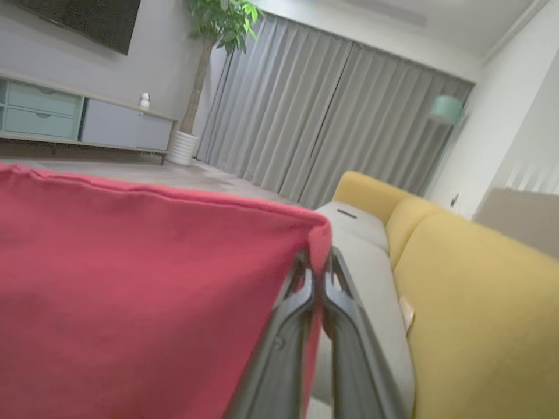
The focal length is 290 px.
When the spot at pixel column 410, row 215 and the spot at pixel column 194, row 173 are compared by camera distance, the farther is the spot at pixel column 194, row 173.
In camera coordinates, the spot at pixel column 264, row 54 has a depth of 3.90 m.
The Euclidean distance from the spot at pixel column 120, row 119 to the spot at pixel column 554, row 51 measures 2.96 m.
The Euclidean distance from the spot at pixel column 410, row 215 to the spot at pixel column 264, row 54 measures 3.13 m.
